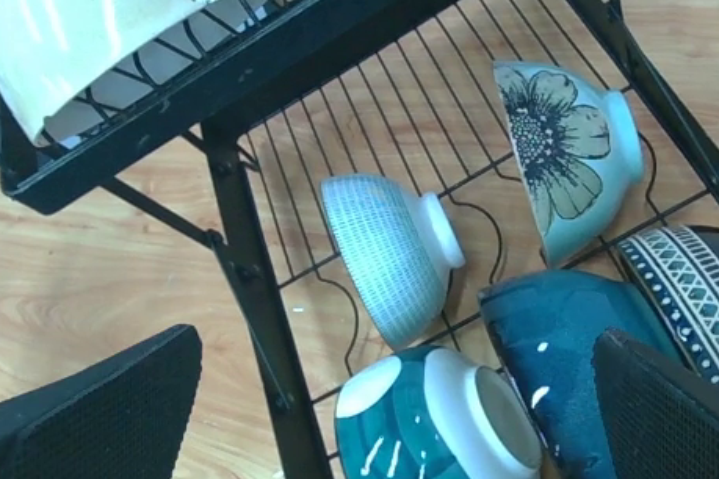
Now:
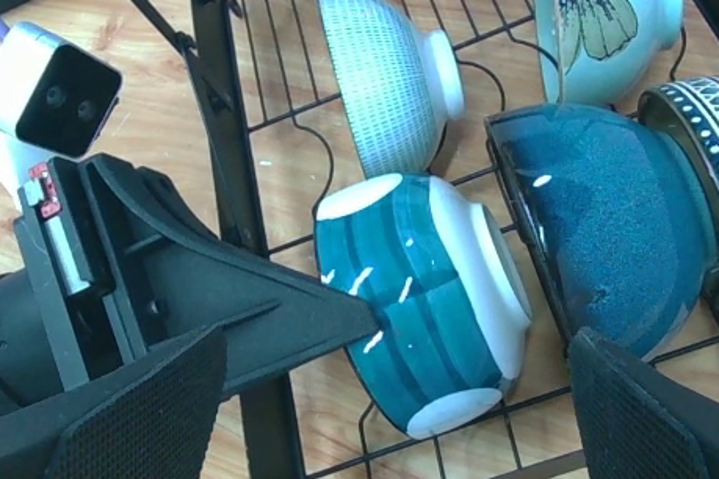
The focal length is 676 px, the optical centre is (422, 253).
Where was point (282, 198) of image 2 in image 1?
[317, 341]
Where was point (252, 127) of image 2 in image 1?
[282, 284]
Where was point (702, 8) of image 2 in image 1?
[668, 131]
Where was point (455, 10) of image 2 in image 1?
[443, 144]
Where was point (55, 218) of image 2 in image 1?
hidden
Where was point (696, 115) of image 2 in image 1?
[656, 282]
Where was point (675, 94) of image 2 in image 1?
[638, 259]
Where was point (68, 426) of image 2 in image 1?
on the gripper
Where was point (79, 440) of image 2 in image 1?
on the gripper
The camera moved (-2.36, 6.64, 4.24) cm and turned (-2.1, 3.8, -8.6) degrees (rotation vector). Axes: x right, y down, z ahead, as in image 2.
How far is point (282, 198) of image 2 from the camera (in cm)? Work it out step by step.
Match in image 1: (317, 341)
Lens distortion: small
Without the rotation = (317, 341) rotated by (2.1, -3.8, 8.6) degrees = (261, 297)
Parallax in y = 297 - 198 = 99 px
Pixels from centre = 297 - 253 = 44 px
Depth = (focal length · move down - pixels from centre · move ahead) / parallax = (676 · 6.64 - 44 · 4.24) / 99 = (4488.64 - 186.56) / 99 = 4302.08 / 99 = 43.5 cm
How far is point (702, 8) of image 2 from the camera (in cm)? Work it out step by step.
Match in image 1: (668, 131)
Lens distortion: small
Without the rotation = (668, 131) rotated by (2.1, -3.8, 8.6) degrees = (637, 143)
Parallax in y = 143 - 8 = 135 px
Pixels from centre = 143 - 253 = -110 px
Depth = (focal length · move down - pixels from centre · move ahead) / parallax = (676 · 6.64 - (-110) · 4.24) / 135 = (4488.64 - (-466.4)) / 135 = 4955.04 / 135 = 36.7 cm
